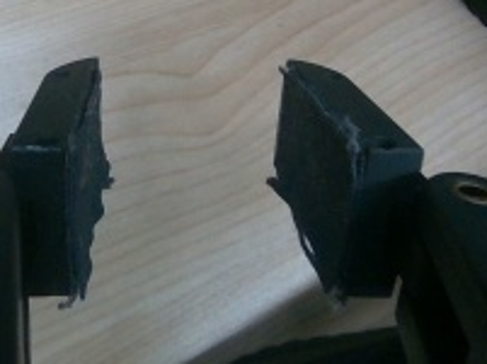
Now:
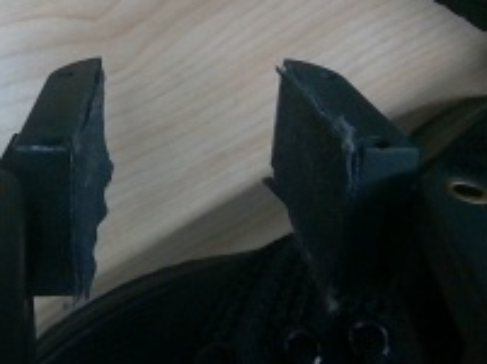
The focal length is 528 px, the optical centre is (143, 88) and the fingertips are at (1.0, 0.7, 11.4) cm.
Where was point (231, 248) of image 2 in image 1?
[333, 328]
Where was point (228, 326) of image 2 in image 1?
out of view
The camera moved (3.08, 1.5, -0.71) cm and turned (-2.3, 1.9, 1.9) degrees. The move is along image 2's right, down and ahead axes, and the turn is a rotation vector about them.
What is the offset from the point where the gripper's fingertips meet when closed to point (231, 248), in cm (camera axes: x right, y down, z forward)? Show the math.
Match in image 1: (333, 328)
Lens distortion: small
Corrected for the turn = (333, 328) rotated by (2.3, -1.9, -1.9) degrees = (318, 294)
Parallax in x = 318 - 231 = 87 px
Pixels from centre = 318 - 143 = 175 px
Depth = (focal length * move right - pixels from centre * move ahead) / parallax = (528 * 3.08 - 175 * (-0.71)) / 87 = (1626.24 - (-124.25)) / 87 = 1750.49 / 87 = 20.1 cm
Right of the camera = (x - centre x) * depth / focal length = (231 - 143) * 20.1 / 528 = 3.4 cm
Down from the camera = (y - centre y) * depth / focal length = (248 - 88) * 20.1 / 528 = 6.1 cm
From the fingertips = (right, down, depth) - fingertips = (3.4, 6.1, 20.1) - (1.0, 0.7, 11.4) = (2.4, 5.4, 8.7) cm
Between the fingers? no
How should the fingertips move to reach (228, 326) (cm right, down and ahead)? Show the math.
Match in image 1: out of view, so can't triangulate
Depth: about 12.2 cm
Right of the camera = (x - centre x) * depth / focal length = (228 - 143) * 12.2 / 528 = 2.0 cm
Down from the camera = (y - centre y) * depth / focal length = (326 - 88) * 12.2 / 528 = 5.5 cm
From the fingertips = (right, down, depth) - fingertips = (2.0, 5.5, 12.2) - (1.0, 0.7, 11.4) = (1.0, 4.8, 0.8) cm
Between the fingers? no
